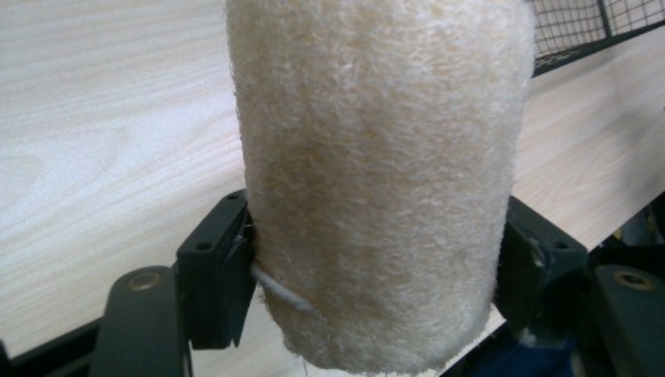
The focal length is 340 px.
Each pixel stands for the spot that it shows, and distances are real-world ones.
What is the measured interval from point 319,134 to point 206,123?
17.0cm

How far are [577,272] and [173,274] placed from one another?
0.266 feet

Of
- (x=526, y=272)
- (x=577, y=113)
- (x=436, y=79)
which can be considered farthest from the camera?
(x=577, y=113)

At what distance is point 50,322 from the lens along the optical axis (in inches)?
6.82

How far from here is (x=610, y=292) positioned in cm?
6.0

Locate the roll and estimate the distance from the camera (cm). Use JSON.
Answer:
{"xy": [377, 181], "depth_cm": 5.5}

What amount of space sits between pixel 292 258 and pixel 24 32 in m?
0.202

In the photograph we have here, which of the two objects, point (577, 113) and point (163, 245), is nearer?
point (163, 245)

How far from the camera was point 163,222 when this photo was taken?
0.194m

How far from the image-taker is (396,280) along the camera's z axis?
6.2 cm

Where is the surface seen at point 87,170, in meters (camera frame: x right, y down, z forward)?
(-0.131, -0.010, 0.180)

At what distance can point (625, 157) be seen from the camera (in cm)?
37.4

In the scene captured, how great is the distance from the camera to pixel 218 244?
6.9cm

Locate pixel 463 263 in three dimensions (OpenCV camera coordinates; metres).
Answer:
(0.025, 0.014, 0.064)

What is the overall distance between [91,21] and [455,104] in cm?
21.2

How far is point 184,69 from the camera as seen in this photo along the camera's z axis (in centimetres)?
20.0

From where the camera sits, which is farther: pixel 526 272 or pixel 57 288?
pixel 57 288

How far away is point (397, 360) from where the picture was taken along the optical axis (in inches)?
2.64
